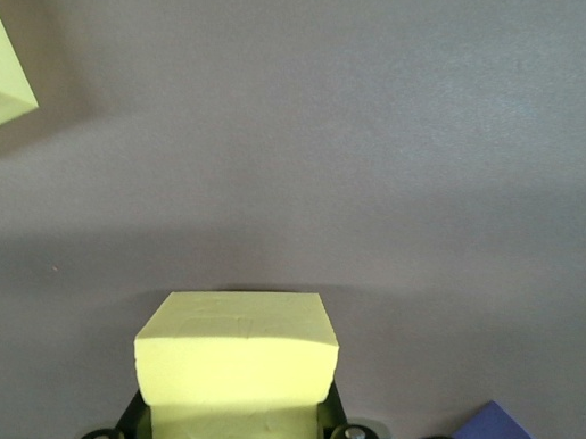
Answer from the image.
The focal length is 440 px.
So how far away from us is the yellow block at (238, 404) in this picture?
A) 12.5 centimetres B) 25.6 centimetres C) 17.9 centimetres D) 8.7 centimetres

A

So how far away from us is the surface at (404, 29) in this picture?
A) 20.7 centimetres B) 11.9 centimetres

A

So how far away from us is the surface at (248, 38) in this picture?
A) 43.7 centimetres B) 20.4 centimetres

B

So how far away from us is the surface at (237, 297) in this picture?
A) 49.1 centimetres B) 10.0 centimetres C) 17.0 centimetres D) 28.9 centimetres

C

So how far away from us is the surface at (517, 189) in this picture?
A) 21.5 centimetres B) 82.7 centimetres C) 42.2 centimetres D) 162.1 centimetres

A

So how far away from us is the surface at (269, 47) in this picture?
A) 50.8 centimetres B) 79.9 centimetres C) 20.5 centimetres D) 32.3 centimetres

C

